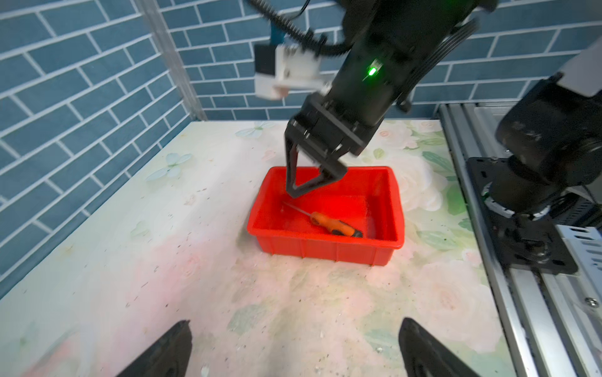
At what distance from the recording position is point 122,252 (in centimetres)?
36.9

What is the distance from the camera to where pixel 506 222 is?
0.932 feet

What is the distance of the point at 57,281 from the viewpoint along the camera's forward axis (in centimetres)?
34.8

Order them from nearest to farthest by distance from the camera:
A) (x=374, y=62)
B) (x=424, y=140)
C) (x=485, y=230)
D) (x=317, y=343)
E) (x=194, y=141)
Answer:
(x=374, y=62) < (x=317, y=343) < (x=485, y=230) < (x=424, y=140) < (x=194, y=141)

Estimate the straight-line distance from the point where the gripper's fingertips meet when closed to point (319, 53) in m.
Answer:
0.178

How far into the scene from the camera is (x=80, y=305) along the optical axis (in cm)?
31.5

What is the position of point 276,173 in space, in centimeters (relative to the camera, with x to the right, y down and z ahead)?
(-3.0, -4.3, 35.1)

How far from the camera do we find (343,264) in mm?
295

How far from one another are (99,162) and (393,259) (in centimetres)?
64.1

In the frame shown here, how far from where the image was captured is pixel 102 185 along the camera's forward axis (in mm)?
498

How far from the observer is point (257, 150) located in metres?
0.511

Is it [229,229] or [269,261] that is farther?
[229,229]

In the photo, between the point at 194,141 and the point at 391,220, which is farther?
the point at 194,141

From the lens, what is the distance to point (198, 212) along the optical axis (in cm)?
40.5

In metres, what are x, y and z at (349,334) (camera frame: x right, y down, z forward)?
(0.063, 0.142, 0.241)

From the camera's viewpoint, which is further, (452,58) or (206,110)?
(206,110)

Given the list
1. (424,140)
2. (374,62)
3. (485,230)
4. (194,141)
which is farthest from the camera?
(194,141)

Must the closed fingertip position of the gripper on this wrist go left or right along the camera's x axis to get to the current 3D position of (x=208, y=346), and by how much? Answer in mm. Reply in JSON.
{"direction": "left", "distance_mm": 104}

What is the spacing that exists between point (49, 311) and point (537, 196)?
2.257 feet

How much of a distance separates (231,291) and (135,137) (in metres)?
0.506

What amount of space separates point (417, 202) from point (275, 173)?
0.782ft

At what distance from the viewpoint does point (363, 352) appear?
22.8cm

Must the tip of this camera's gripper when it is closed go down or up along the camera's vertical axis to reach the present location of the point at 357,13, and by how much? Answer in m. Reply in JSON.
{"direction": "up", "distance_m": 0.165}

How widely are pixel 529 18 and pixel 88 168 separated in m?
0.925

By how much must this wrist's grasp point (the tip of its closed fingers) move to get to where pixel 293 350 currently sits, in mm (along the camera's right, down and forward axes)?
(0, 107, 146)

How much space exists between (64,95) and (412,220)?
686 millimetres

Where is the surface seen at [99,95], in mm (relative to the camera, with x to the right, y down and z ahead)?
(-438, -223, 474)
